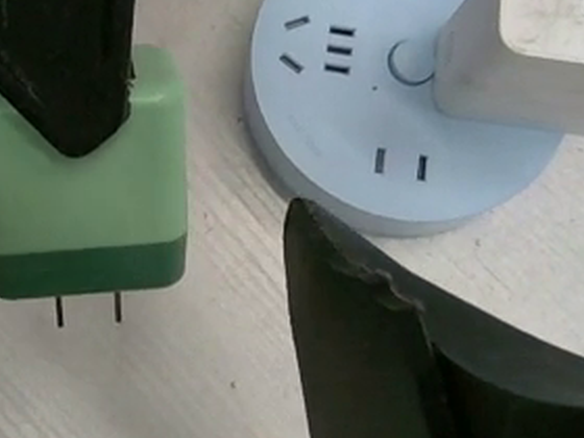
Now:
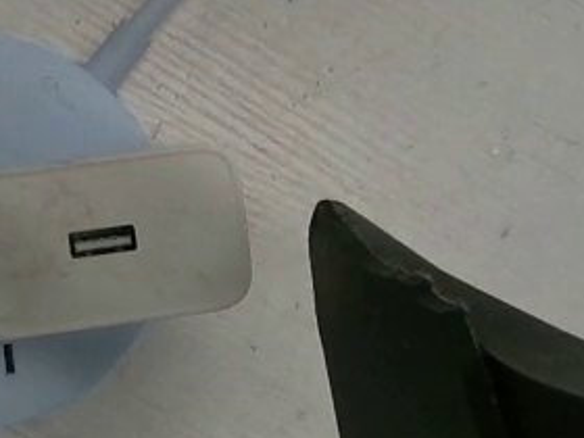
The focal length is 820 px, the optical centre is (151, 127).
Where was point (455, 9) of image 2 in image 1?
out of view
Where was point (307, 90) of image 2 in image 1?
out of view
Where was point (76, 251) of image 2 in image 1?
out of view
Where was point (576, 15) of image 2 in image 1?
out of view
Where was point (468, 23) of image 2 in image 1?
out of view
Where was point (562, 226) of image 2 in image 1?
out of view
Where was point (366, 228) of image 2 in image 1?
on the gripper
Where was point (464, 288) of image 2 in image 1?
on the gripper
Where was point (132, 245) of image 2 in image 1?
out of view
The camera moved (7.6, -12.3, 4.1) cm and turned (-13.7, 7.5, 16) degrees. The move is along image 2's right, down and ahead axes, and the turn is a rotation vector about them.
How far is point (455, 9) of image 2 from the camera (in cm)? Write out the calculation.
Same point in image 1: out of view, so can't triangulate
Depth ≈ 24.1 cm
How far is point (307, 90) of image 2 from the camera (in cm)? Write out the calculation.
Same point in image 1: out of view, so can't triangulate
Depth ≈ 23.9 cm
